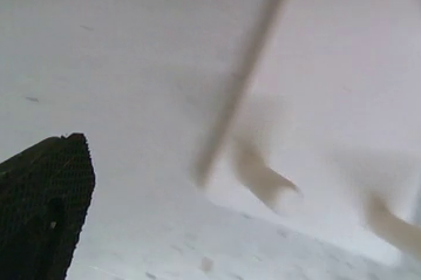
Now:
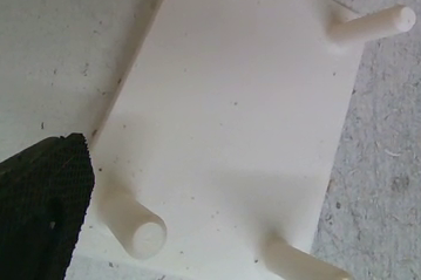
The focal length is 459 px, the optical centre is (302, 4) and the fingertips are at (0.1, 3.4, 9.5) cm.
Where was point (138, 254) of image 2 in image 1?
[282, 213]
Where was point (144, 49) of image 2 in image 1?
[271, 41]
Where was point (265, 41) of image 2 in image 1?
[374, 34]
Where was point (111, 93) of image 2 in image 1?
[244, 76]
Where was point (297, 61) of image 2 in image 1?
[402, 53]
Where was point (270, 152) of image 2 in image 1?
[377, 133]
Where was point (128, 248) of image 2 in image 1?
[271, 207]
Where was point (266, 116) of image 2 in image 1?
[374, 101]
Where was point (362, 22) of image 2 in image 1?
out of view
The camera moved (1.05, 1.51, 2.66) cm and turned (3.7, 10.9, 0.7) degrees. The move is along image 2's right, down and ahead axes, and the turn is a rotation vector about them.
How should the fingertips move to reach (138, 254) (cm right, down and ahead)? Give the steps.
Same point in image 1: (282, 213)
Lens distortion: small
With the camera's turn undone = (282, 213) rotated by (-3.7, -10.9, -0.7) degrees = (193, 257)
Disparity in x = 193 - 138 = 55 px
Pixels from centre = 193 - 302 = -109 px
Depth = (focal length × move right - pixels from centre × move ahead) / disparity = (459 × 1.05 - (-109) × 2.66) / 55 = (481.95 - (-289.94)) / 55 = 771.89 / 55 = 14.0 cm
Right of the camera = (x - centre x) × depth / focal length = (138 - 302) × 14.0 / 459 = -5.0 cm
Down from the camera = (y - centre y) × depth / focal length = (254 - 4) × 14.0 / 459 = 7.6 cm
Offset = (right, down, depth) - fingertips = (-5.0, 7.6, 14.0) - (0.1, 3.4, 9.5) = (-5.1, 4.2, 4.5) cm
Would the fingertips close on that exact spot? no
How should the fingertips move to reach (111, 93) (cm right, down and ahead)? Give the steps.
Same point in image 1: (244, 76)
Lens distortion: small
With the camera's turn undone = (244, 76) rotated by (-3.7, -10.9, -0.7) degrees = (152, 112)
Disparity in x = 152 - 111 = 41 px
Pixels from centre = 152 - 302 = -150 px
Depth = (focal length × move right - pixels from centre × move ahead) / disparity = (459 × 1.05 - (-150) × 2.66) / 41 = (481.95 - (-399)) / 41 = 880.95 / 41 = 21.5 cm
Right of the camera = (x - centre x) × depth / focal length = (111 - 302) × 21.5 / 459 = -8.9 cm
Down from the camera = (y - centre y) × depth / focal length = (93 - 4) × 21.5 / 459 = 4.2 cm
Offset = (right, down, depth) - fingertips = (-8.9, 4.2, 21.5) - (0.1, 3.4, 9.5) = (-9.0, 0.8, 12.0) cm
Would the fingertips close on that exact spot? no
